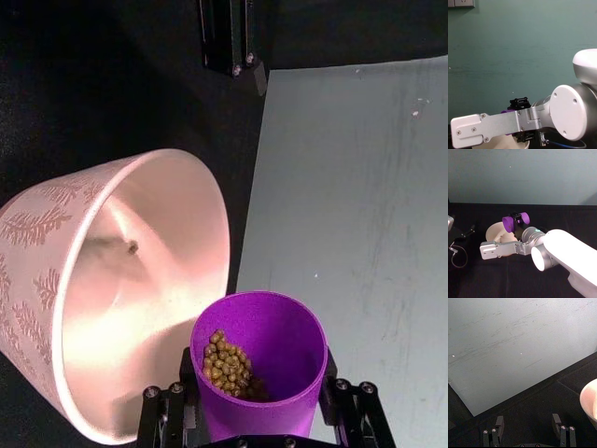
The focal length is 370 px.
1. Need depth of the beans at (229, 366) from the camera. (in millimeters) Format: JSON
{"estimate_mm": 160}
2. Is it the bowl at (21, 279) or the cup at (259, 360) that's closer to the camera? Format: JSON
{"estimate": "bowl"}
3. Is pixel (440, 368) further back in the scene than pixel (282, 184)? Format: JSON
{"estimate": false}
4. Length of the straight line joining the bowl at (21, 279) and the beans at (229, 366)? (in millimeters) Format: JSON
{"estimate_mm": 90}
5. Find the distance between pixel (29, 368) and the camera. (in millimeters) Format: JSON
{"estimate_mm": 134}
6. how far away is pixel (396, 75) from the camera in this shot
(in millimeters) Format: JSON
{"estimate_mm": 681}
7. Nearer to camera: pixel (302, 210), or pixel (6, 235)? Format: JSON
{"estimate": "pixel (6, 235)"}
